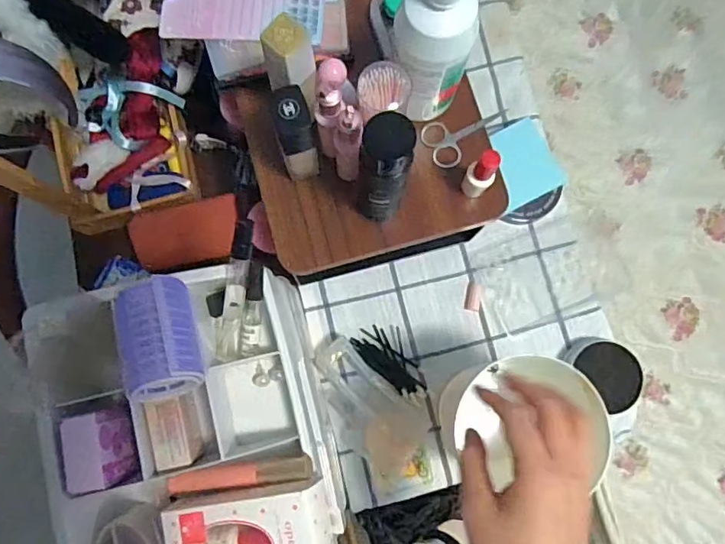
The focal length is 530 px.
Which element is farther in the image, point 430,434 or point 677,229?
point 677,229

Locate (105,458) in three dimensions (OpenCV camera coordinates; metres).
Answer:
(-0.170, 0.123, 0.339)

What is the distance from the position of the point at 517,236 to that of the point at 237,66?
0.366 meters

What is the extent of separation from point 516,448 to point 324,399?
0.289m

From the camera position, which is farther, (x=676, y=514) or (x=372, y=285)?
(x=676, y=514)

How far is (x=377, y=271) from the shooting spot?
628 millimetres

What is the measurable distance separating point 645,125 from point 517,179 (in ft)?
1.868

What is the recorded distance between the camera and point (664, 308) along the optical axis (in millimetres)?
986

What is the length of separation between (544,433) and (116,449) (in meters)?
0.290

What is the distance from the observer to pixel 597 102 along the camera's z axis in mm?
1046

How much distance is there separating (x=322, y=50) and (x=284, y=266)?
0.206 metres

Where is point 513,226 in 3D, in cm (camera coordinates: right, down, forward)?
(17.8, -5.4, 63.8)

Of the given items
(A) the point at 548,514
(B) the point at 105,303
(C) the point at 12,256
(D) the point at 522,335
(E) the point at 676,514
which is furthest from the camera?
(E) the point at 676,514

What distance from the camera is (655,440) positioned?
3.106ft

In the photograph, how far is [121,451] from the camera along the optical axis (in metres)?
0.361

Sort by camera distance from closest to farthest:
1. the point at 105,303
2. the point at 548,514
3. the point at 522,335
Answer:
the point at 548,514 → the point at 105,303 → the point at 522,335

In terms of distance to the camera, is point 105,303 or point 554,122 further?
point 554,122

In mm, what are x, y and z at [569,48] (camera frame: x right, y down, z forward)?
(405, -439, 1058)

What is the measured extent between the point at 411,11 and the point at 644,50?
0.903m

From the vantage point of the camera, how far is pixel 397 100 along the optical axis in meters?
0.414

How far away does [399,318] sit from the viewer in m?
0.618

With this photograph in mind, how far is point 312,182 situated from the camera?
49.5cm

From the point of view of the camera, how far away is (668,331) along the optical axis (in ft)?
3.211
